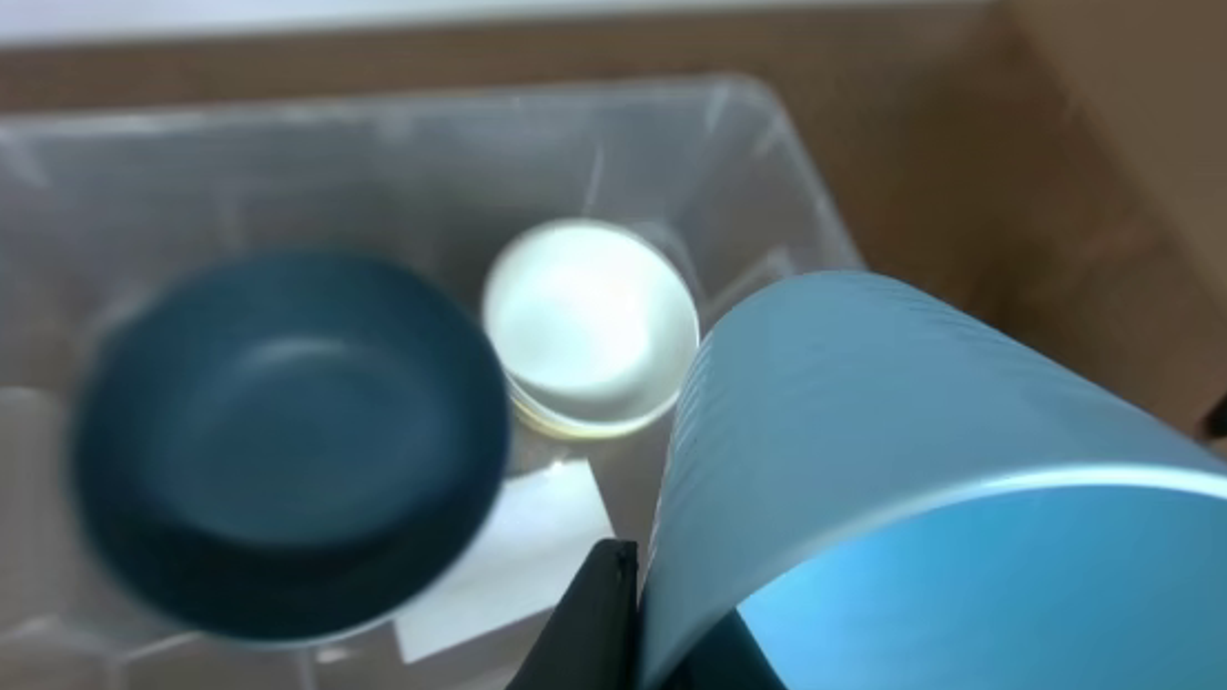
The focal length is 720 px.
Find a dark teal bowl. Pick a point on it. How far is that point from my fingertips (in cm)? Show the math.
Where the fingertips would meet: pixel (623, 575), depth ≈ 9.5 cm
Dark teal bowl: pixel (293, 420), depth ≈ 35.2 cm
Forward = object depth − fingertip depth = 35.2 − 9.5 = 25.7 cm
Right of the fingertips ≈ -16.4 cm
Down from the fingertips ≈ 1.5 cm
Distance = √(forward² + right² + down²) = √(25.7² + (-16.4)² + 1.5²) = 30.5 cm
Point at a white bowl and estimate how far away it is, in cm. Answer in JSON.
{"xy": [589, 307], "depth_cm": 44.5}
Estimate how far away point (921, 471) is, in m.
0.064
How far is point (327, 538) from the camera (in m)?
0.337
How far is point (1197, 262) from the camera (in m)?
0.700
